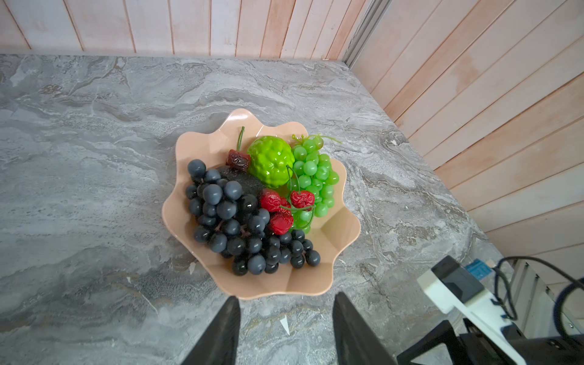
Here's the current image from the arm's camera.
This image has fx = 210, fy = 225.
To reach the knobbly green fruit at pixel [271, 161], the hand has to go left.
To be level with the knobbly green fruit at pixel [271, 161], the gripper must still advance 194 mm.
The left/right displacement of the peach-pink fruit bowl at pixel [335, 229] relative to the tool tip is 72 mm to the right.
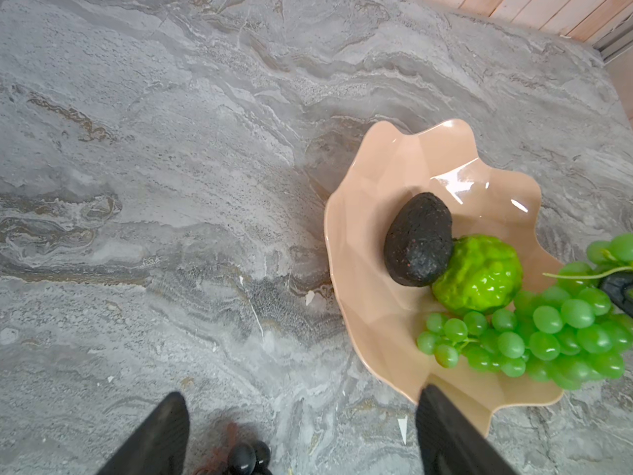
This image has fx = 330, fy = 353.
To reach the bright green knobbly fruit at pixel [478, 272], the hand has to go right.
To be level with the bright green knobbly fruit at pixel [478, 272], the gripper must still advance 164 mm.
